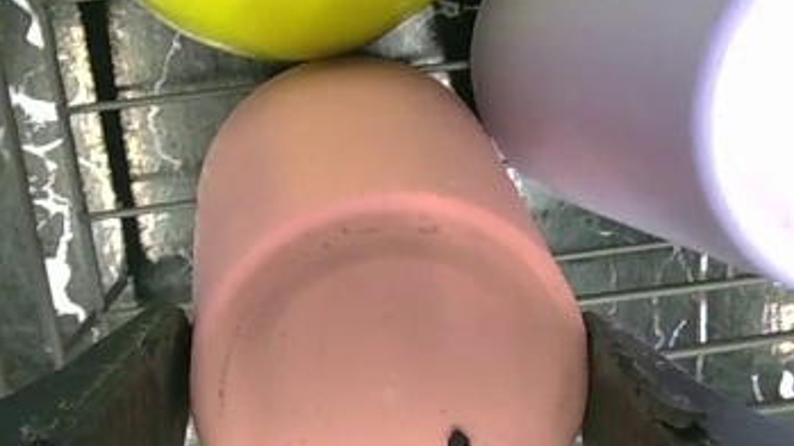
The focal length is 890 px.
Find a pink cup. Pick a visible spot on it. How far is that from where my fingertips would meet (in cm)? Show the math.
Where the fingertips would meet: pixel (392, 333), depth ≈ 14.9 cm
Pink cup: pixel (392, 347), depth ≈ 13.0 cm
Forward = object depth - fingertip depth = 13.0 - 14.9 = -1.9 cm
Right of the fingertips ≈ 0.0 cm
Down from the fingertips ≈ 0.0 cm
Straight-line distance = sqrt(forward^2 + right^2 + down^2) = sqrt((-1.9)^2 + 0.0^2 + 0.0^2) = 1.9 cm
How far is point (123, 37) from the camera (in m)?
0.262
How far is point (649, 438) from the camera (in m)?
0.109
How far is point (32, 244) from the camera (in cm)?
27.1
